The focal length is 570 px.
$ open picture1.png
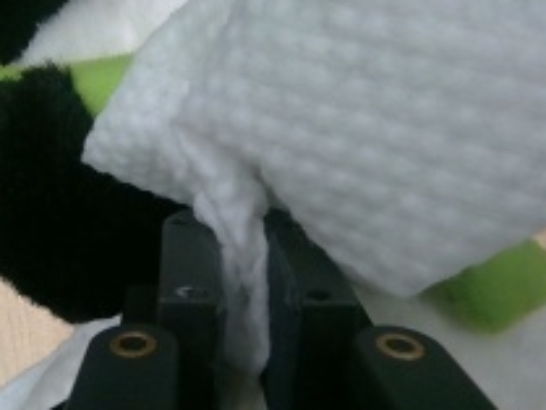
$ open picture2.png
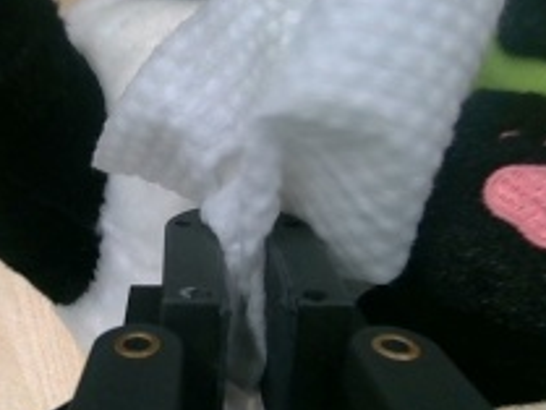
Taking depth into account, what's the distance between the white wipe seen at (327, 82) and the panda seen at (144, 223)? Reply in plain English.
The 3D distance between the white wipe seen at (327, 82) and the panda seen at (144, 223) comes to 4.5cm.

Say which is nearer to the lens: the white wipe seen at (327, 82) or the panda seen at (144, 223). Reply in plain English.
In the depth comparison of the white wipe seen at (327, 82) and the panda seen at (144, 223), the closer one is the white wipe.

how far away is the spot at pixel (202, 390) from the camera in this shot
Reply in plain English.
In this image, the depth of the spot at pixel (202, 390) is roughly 7.4cm.

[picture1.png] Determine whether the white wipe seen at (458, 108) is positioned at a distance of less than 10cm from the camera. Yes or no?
yes

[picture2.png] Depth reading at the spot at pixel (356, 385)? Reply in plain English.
The spot at pixel (356, 385) lies at roughly 6.8cm from the camera.

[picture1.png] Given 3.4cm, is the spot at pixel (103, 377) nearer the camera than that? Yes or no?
no

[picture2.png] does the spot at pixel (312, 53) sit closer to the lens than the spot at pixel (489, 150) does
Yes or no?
yes

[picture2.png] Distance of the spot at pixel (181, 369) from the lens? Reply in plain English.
The spot at pixel (181, 369) lies at roughly 6.3cm from the camera.

